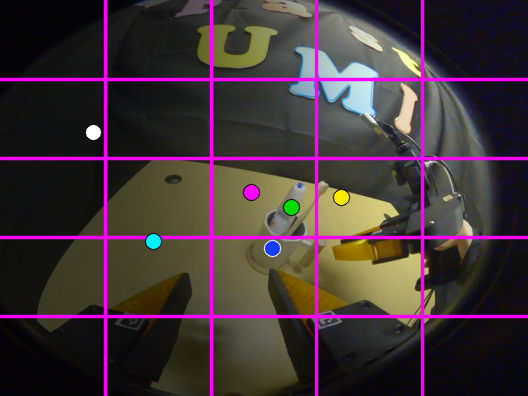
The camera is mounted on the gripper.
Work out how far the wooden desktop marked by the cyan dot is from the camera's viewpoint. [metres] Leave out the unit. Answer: 0.332
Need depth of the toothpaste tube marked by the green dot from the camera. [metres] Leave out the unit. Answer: 0.285
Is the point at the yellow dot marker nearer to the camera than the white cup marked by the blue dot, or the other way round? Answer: white cup marked by the blue dot
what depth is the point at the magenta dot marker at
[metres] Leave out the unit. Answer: 0.601
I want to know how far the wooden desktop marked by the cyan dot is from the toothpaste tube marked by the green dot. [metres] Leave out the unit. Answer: 0.311
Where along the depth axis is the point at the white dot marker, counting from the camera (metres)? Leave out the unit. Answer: 0.464
